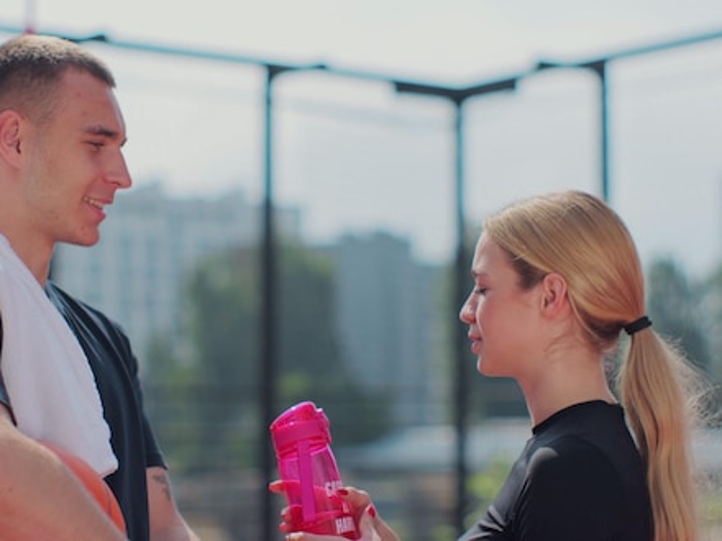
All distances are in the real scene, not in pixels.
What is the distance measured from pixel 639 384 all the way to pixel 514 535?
409 mm

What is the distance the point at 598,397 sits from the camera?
2439 mm

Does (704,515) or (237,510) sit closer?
(704,515)

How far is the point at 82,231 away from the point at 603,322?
937 millimetres

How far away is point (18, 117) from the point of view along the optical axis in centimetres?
235

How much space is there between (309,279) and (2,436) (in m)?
12.5

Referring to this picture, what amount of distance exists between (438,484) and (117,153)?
5.12m

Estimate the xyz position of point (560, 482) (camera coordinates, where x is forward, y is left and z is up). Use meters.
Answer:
(2.20, -0.32, -0.34)

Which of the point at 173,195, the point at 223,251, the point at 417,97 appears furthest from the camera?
the point at 223,251

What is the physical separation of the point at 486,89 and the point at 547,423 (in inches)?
131

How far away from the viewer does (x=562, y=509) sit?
2.19 meters

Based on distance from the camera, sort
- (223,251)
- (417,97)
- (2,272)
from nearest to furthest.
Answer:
(2,272) < (417,97) < (223,251)

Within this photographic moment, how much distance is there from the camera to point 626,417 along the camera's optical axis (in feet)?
8.41

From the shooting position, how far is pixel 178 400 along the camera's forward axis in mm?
10686

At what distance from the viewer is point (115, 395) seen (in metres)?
2.44

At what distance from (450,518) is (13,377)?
3.86 metres

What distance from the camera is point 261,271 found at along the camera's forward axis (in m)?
5.09

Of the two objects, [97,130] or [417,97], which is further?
[417,97]

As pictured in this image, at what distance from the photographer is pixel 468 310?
2.55 m

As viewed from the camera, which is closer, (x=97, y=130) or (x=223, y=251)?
(x=97, y=130)

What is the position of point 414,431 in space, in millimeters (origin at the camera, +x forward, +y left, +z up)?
(8288, -321, -974)

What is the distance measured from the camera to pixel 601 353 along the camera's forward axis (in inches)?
98.0

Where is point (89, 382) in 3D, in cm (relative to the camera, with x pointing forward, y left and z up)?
(224, 45, -18)
